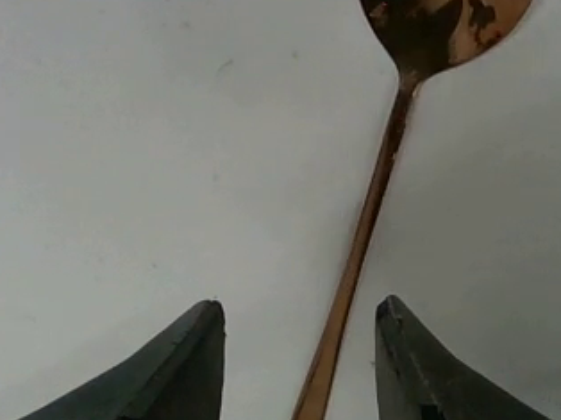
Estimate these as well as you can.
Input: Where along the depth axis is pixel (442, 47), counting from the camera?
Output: 16.8 cm.
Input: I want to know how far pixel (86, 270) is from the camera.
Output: 24.8 cm.
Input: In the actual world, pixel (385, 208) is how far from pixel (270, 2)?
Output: 6.4 cm.
